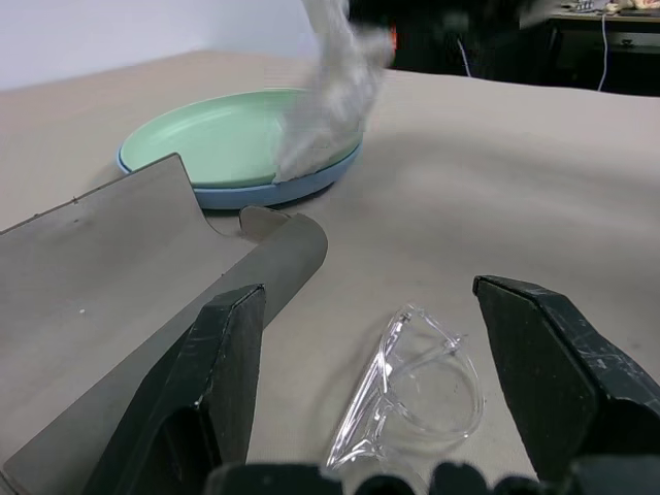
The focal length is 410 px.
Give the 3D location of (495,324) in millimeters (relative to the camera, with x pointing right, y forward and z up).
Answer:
(38, 94, -17)

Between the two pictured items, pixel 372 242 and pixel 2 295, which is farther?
pixel 372 242

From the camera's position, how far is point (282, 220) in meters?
0.23

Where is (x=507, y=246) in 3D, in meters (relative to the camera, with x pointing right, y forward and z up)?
(0.105, 0.241, 0.002)

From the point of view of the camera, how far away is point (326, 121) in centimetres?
24.3

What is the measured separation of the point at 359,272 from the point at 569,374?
15.8 cm

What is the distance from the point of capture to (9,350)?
0.566 ft

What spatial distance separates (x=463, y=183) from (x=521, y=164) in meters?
0.07

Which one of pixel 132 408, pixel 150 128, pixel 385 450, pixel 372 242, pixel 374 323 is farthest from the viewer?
pixel 150 128

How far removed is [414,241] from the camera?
245mm

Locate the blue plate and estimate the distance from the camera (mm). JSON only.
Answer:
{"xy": [248, 194], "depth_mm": 266}

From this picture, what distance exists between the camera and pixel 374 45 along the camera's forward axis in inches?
8.75

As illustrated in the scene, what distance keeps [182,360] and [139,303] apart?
0.494 feet

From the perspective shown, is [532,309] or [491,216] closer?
[532,309]

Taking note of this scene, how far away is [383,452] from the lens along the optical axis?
14.2cm

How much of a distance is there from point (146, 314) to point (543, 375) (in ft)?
0.59

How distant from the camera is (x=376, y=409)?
0.15 meters

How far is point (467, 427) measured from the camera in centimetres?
15.0
